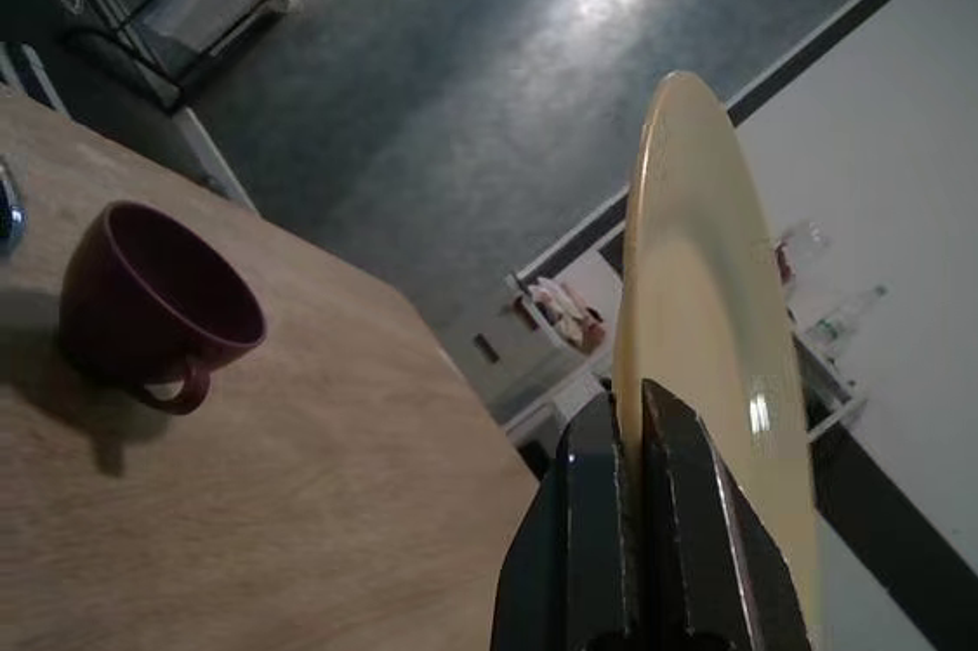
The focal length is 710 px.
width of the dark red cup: 8.4 cm.
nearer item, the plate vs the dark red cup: The plate.
